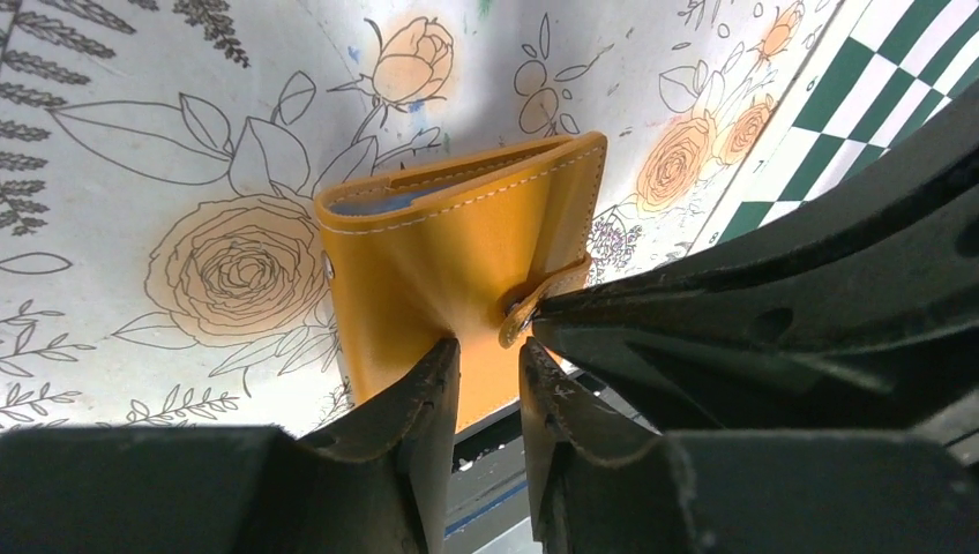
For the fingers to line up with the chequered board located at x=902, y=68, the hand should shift 20.5cm to the right.
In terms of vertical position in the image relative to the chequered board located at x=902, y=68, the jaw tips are further down.
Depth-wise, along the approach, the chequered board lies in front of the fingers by 15.7cm.
